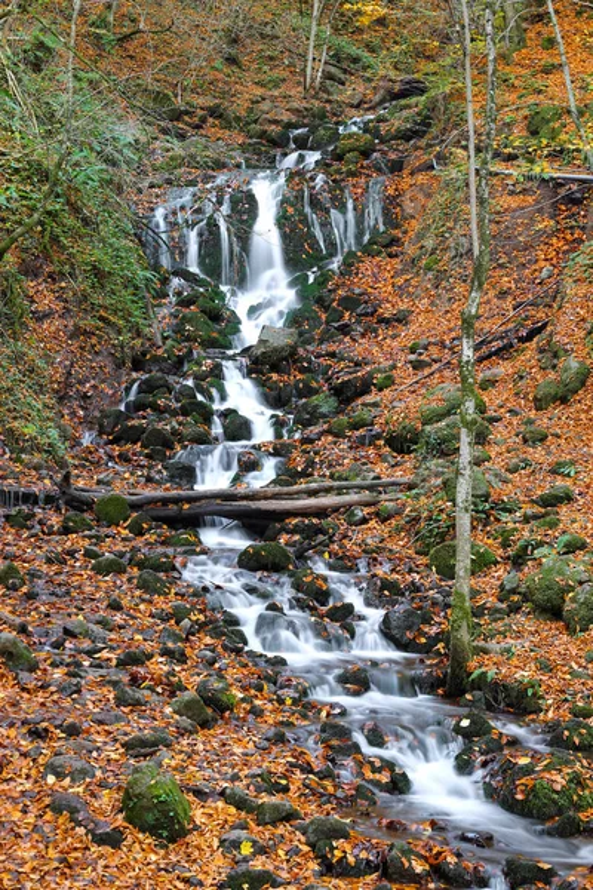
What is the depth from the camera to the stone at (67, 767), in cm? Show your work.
Opposite edges: (46, 763), (95, 775)
Actual size parallel to the image plane ≈ 35.9 cm
Size in the image = √((95 - 46)² + (775 - 763)²) = 50 px
Focal length ≈ 800 px
Distance = focal length × actual size / size in the image = 800 × 35.9 / 50 = 574.4 cm
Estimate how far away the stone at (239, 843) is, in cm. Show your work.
Opposite edges: (219, 840), (265, 849)
Actual size parallel to the image plane ≈ 33.0 cm
Size in the image = √((265 - 219)² + (849 - 840)²) = 47 px
Distance = focal length × actual size / size in the image = 800 × 33.0 / 47 = 561.7 cm
